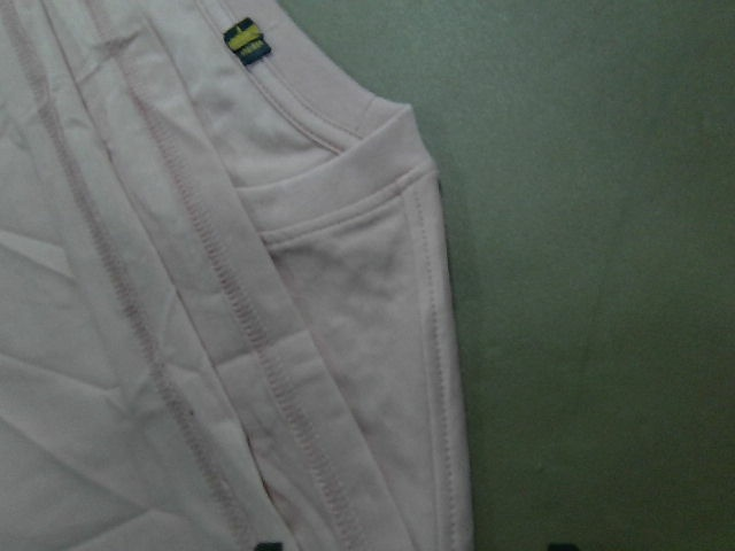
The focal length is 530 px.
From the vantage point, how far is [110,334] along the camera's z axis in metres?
0.177

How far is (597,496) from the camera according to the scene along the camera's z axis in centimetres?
14.2

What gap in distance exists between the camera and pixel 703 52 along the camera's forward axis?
0.153 m

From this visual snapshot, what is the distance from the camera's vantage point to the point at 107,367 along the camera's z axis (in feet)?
0.577

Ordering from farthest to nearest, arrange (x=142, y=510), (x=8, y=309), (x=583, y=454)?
(x=8, y=309)
(x=142, y=510)
(x=583, y=454)

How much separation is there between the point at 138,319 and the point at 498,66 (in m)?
0.141

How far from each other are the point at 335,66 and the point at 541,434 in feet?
0.427

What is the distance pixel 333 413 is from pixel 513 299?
2.49 inches

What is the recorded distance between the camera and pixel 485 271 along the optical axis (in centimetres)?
15.6

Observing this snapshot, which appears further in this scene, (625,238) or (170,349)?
(170,349)

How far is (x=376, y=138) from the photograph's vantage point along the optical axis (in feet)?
0.550

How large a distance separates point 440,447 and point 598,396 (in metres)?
0.046

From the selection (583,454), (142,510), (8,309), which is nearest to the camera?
(583,454)

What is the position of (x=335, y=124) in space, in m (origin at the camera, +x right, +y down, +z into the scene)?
(-0.011, -0.048, 0.171)

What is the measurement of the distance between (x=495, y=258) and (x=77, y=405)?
0.144m

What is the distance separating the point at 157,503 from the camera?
16.6cm

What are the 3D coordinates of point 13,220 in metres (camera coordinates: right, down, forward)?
(-0.129, -0.019, 0.191)

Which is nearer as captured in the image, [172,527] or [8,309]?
[172,527]

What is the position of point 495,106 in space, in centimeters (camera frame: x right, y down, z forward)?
(3.9, -5.1, 16.3)

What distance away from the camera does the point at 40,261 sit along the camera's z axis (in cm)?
18.6

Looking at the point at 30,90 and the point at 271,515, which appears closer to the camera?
the point at 271,515

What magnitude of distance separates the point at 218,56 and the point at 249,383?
0.367ft

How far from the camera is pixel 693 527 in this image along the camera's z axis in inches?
5.37
